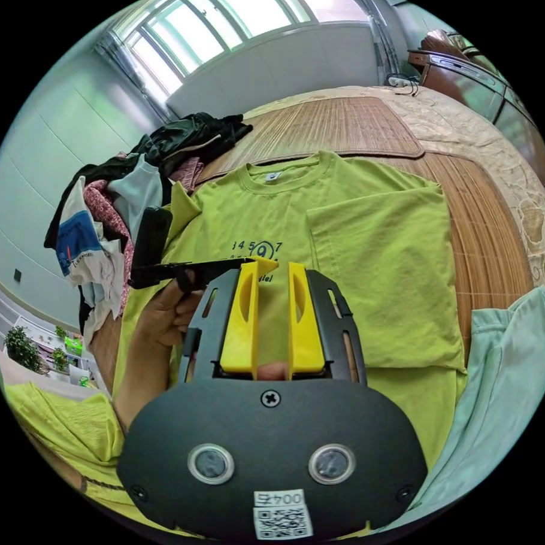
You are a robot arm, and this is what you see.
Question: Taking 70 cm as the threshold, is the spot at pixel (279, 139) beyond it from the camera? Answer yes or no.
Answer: no

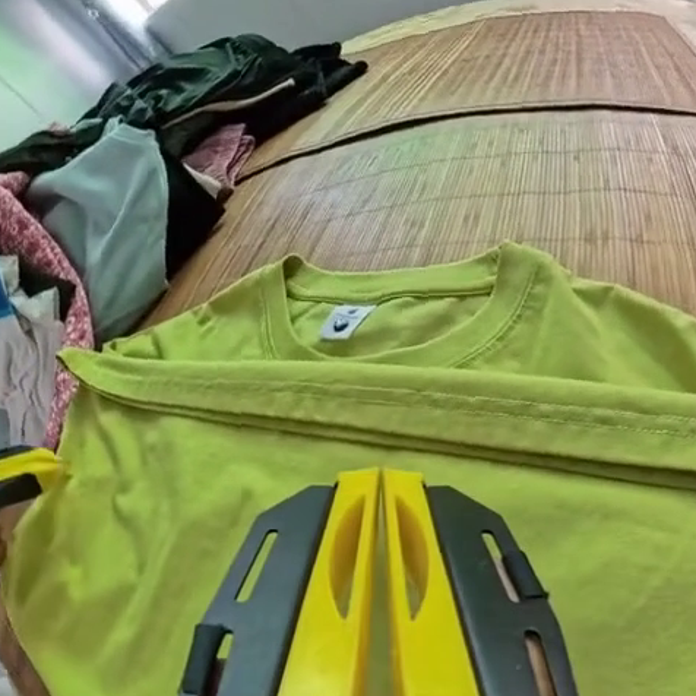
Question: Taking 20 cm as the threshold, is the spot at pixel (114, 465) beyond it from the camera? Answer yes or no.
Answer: yes

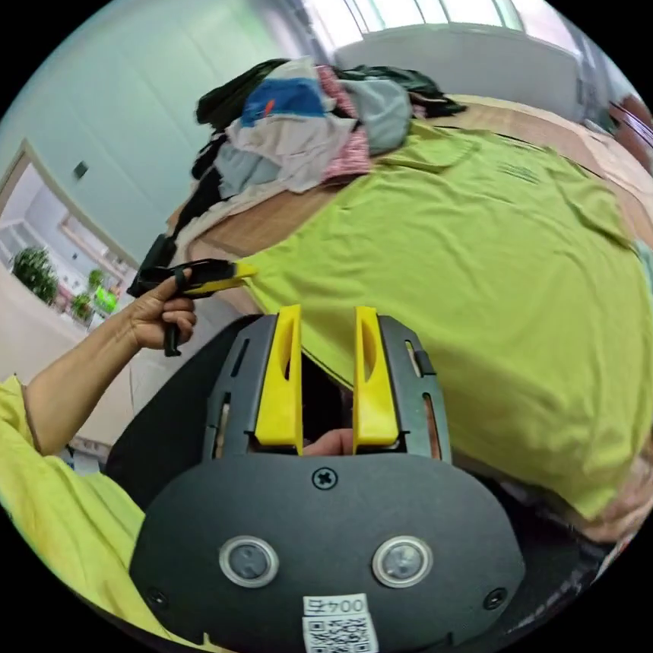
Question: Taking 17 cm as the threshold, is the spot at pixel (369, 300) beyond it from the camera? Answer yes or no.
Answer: yes

